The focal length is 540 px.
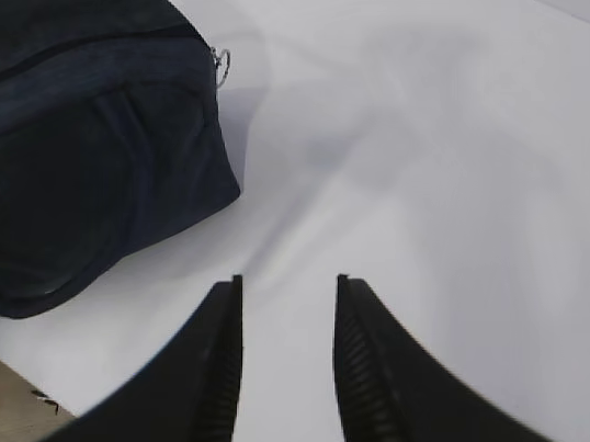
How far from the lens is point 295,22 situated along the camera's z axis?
1.789 ft

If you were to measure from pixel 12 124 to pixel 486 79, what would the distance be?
0.419 m

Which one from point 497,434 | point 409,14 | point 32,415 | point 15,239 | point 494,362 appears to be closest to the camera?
point 497,434

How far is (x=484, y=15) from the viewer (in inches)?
21.75

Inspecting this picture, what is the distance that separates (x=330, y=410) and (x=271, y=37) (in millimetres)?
354

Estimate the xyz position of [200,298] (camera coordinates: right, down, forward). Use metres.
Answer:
(-0.075, 0.062, 0.428)

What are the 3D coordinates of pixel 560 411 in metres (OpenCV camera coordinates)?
(0.193, 0.138, 0.399)

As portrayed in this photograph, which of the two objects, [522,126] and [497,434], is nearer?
[497,434]

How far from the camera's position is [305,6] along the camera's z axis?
1.818 feet

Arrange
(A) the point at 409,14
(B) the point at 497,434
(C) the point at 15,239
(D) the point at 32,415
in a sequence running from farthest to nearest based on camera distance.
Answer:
(D) the point at 32,415 > (A) the point at 409,14 > (C) the point at 15,239 > (B) the point at 497,434

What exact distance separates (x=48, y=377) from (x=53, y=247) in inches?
4.91

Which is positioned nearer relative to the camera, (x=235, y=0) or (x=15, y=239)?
(x=15, y=239)

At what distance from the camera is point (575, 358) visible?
41.5 centimetres

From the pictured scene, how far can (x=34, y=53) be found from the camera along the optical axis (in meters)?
0.305

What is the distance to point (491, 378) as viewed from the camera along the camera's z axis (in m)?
0.407

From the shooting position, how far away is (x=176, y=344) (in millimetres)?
90

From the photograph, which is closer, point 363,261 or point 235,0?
point 363,261

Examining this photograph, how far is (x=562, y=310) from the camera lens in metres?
0.429

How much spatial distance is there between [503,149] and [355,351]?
1.438 feet

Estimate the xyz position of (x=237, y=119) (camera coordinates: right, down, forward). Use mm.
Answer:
(-53, -95, 496)

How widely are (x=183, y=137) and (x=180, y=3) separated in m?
0.281

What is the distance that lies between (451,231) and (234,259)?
18.3cm

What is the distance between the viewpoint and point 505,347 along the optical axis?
1.367ft
